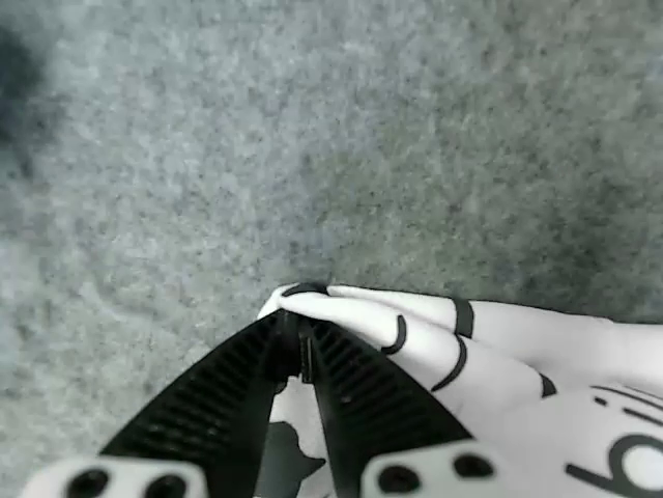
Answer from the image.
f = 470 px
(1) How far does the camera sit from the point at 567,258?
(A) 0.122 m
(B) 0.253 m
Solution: A
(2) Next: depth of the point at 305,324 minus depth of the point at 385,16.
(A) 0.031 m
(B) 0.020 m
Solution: B
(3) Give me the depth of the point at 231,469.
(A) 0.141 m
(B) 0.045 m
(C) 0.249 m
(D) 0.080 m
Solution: D
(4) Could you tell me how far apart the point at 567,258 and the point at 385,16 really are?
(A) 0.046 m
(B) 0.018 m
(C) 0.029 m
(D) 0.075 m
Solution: D
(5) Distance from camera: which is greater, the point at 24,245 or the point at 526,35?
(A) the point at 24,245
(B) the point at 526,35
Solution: A
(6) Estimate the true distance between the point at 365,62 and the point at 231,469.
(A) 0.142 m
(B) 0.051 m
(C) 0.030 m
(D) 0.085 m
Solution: D
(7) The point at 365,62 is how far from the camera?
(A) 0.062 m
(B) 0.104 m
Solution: B
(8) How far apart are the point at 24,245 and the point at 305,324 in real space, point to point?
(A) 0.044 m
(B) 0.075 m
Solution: B
